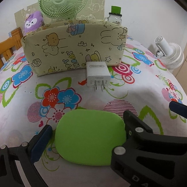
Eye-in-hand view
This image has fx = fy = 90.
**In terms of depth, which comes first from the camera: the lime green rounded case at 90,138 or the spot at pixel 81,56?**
The lime green rounded case at 90,138

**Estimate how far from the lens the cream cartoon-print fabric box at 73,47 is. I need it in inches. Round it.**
5 inches

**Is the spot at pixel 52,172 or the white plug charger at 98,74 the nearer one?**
The spot at pixel 52,172

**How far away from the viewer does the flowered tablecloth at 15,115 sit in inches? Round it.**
4 inches

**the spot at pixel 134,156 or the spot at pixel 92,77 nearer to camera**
The spot at pixel 134,156

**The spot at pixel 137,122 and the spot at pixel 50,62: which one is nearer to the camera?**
The spot at pixel 137,122

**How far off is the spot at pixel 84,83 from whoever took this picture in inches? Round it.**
6 inches

